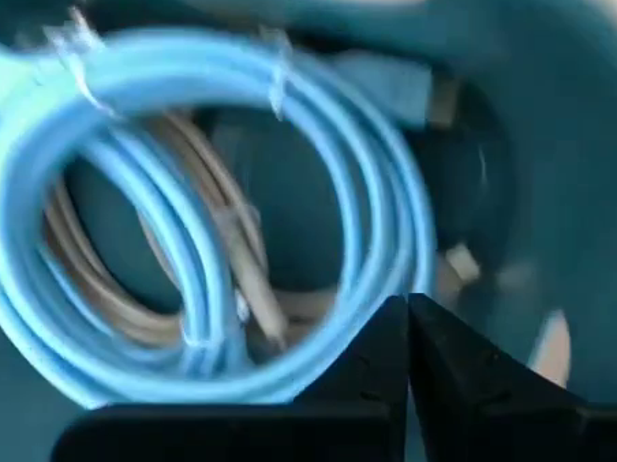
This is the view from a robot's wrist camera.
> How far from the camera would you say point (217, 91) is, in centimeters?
13.5 centimeters
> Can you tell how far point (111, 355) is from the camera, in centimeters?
16.1 centimeters
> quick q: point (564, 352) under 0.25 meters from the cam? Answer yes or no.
yes
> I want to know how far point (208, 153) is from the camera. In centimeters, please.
16.2 centimeters
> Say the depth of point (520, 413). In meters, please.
0.043 meters
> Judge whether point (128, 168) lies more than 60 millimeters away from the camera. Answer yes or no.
yes
